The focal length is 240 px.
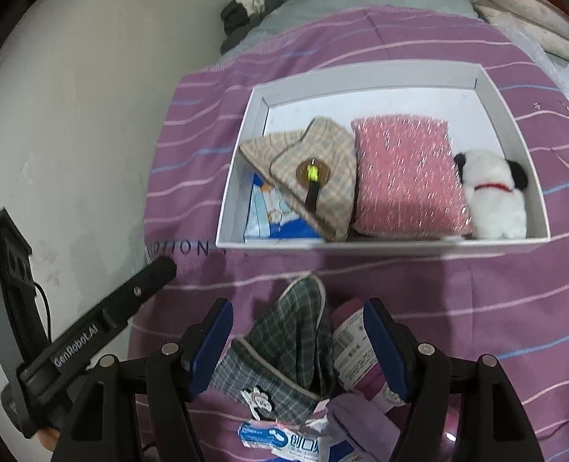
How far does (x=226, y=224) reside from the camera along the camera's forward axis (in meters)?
0.206

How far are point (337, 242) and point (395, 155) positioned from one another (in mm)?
76

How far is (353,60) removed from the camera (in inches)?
8.50

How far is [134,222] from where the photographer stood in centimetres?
40.1

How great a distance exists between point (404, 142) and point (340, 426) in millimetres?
192

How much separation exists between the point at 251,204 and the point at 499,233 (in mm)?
215

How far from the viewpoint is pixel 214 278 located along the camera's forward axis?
0.214m

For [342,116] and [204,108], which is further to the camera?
[204,108]

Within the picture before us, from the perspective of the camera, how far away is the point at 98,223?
13.00 inches

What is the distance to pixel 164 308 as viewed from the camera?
0.197m

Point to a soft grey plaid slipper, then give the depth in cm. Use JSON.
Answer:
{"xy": [280, 351], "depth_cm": 12.6}

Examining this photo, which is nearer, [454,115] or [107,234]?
[454,115]

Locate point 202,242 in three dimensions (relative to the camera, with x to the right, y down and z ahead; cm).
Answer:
(-7.9, 1.1, 21.7)

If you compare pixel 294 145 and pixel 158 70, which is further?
pixel 158 70

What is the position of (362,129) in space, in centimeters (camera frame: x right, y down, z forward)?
(6.1, -8.1, 16.7)

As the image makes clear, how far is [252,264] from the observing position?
0.205 m

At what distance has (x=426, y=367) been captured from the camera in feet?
0.185

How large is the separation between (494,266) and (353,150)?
0.456 ft

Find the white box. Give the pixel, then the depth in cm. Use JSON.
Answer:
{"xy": [238, 174], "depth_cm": 22.3}
